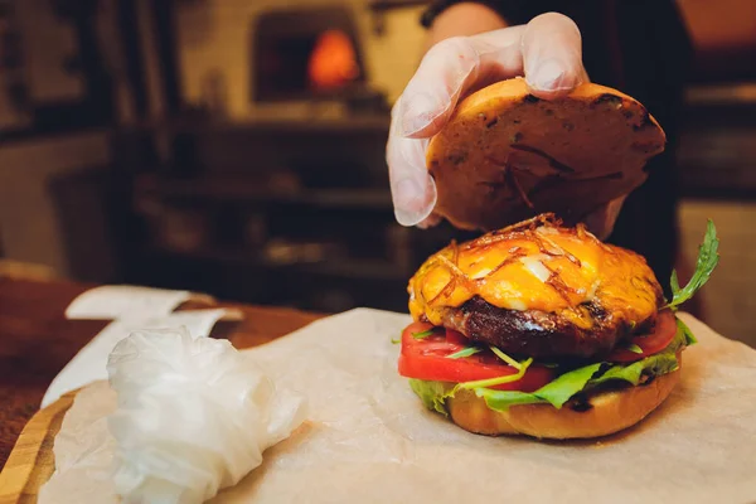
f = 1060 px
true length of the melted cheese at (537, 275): 4.1 inches
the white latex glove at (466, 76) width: 4.2 inches
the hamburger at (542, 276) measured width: 5.2 inches
